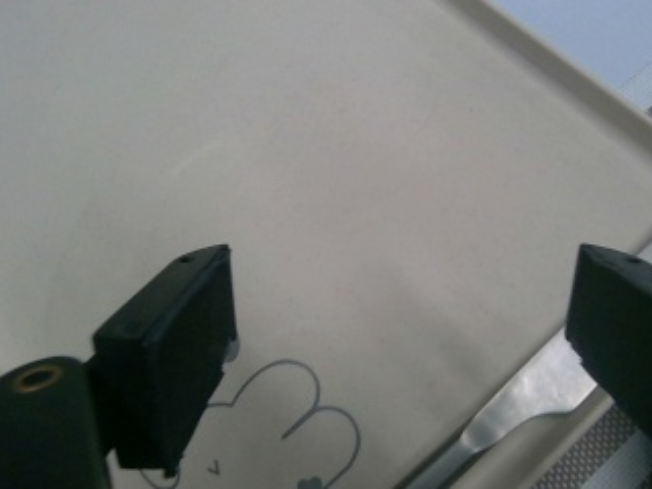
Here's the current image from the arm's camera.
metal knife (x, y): (540, 388)
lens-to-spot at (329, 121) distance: 20.3cm
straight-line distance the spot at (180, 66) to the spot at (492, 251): 17.7cm
